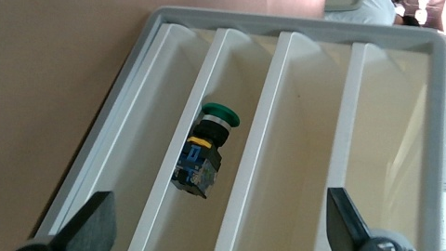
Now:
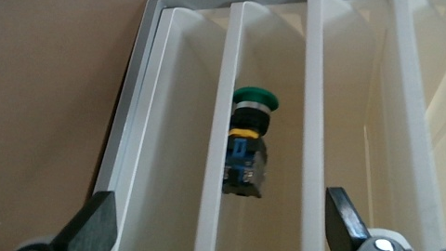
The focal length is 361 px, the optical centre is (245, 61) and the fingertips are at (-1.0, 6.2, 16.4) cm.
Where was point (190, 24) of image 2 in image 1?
[185, 39]
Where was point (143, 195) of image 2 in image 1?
[113, 177]
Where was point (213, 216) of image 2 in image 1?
[157, 206]
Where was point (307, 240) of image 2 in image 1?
[221, 241]
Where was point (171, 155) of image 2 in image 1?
[144, 148]
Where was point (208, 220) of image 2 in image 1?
[152, 209]
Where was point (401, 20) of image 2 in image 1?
[352, 70]
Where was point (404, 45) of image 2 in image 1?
[349, 91]
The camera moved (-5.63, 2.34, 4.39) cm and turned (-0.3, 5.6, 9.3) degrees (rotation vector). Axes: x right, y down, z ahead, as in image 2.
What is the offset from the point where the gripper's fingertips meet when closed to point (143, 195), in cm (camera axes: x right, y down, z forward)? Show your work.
Match in image 1: (113, 177)
Lens distortion: small
With the camera's turn undone = (113, 177) rotated by (0.3, -5.6, -9.3) degrees = (93, 203)
Shift in x = 93 − 143 = -50 px
Pixels from centre = 93 − 245 = -152 px
Depth = (focal length × move right − pixels from centre × move ahead) / shift = (361 × (-5.63) − (-152) × 4.39) / (-50) = (-2032.43 − (-667.28)) / (-50) = -1365.15 / (-50) = 27.3 cm
Right of the camera = (x − centre x) × depth / focal length = (143 − 245) × 27.3 / 361 = -7.7 cm
Down from the camera = (y − centre y) × depth / focal length = (195 − 61) × 27.3 / 361 = 10.1 cm
Offset = (right, down, depth) − fingertips = (-7.7, 10.1, 27.3) − (-1.0, 6.2, 16.4) = (-6.7, 3.9, 10.9) cm
Is that point where the fingertips would close? no
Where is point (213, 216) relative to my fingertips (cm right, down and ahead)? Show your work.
Match in image 1: (157, 206)
Lens distortion: small
With the camera's turn undone = (157, 206) rotated by (0.3, -5.6, -9.3) degrees = (144, 223)
Shift in x = 144 − 213 = -69 px
Pixels from centre = 144 − 245 = -101 px
Depth = (focal length × move right − pixels from centre × move ahead) / shift = (361 × (-5.63) − (-101) × 4.39) / (-69) = (-2032.43 − (-443.39)) / (-69) = -1589.04 / (-69) = 23.0 cm
Right of the camera = (x − centre x) × depth / focal length = (213 − 245) × 23.0 / 361 = -2.0 cm
Down from the camera = (y − centre y) × depth / focal length = (216 − 61) × 23.0 / 361 = 9.9 cm
Offset = (right, down, depth) − fingertips = (-2.0, 9.9, 23.0) − (-1.0, 6.2, 16.4) = (-1.0, 3.7, 6.6) cm
Is that point where the fingertips would close? no
